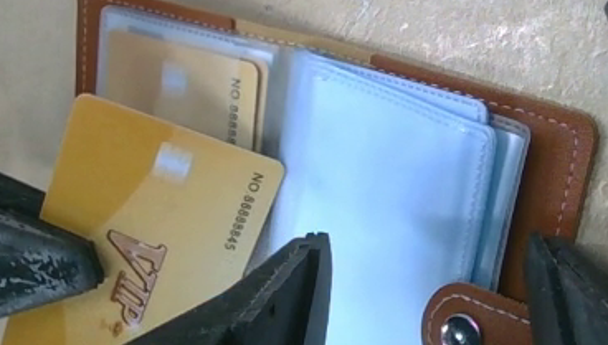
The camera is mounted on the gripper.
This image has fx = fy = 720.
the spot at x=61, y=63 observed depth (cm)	27.3
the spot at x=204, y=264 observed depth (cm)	20.1
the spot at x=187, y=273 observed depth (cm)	20.3
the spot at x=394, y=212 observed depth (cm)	16.7
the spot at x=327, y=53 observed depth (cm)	18.1
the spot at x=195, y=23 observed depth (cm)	19.6
